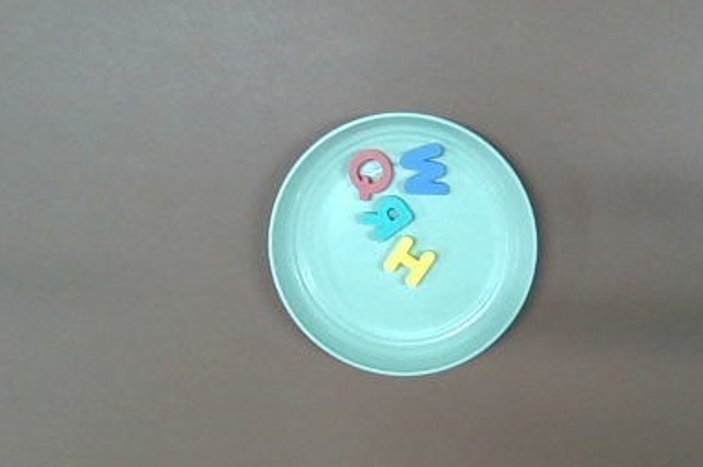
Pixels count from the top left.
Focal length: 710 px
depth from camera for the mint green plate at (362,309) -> 0.560 m
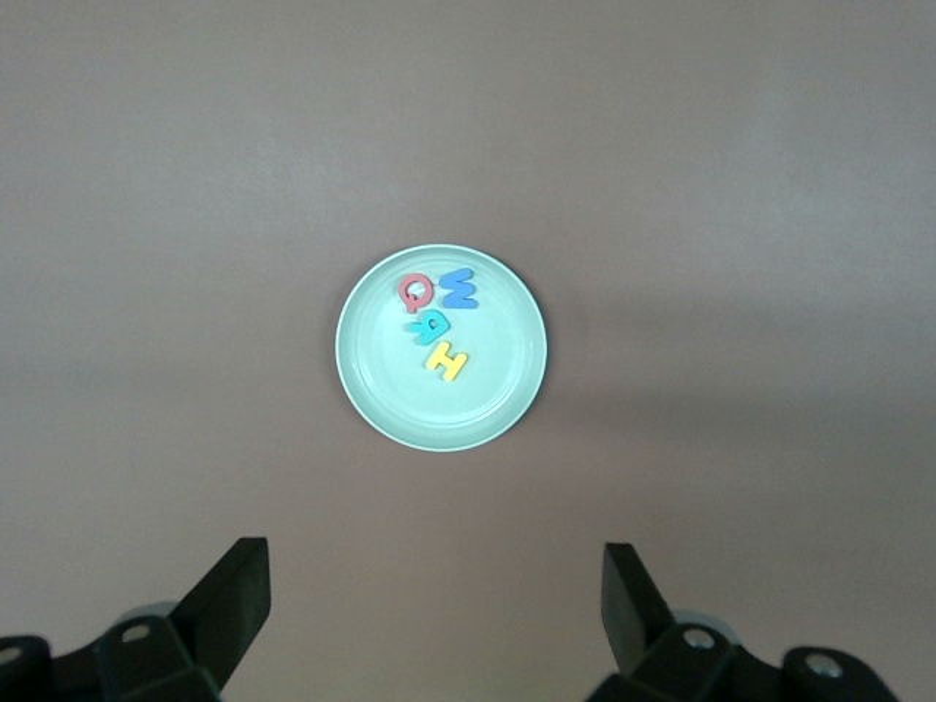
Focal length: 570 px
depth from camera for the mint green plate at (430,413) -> 0.571 m
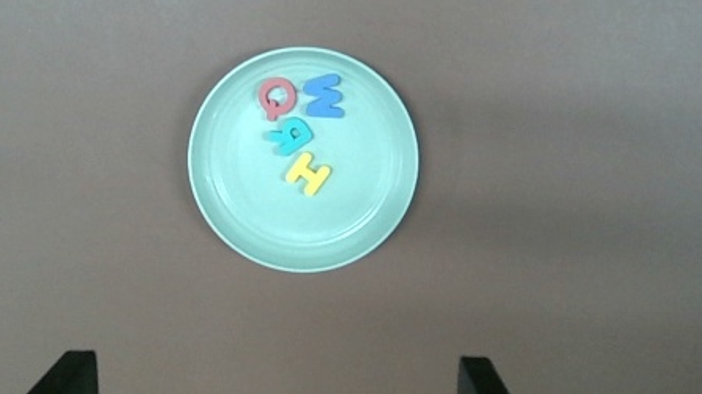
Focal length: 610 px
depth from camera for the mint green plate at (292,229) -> 0.564 m
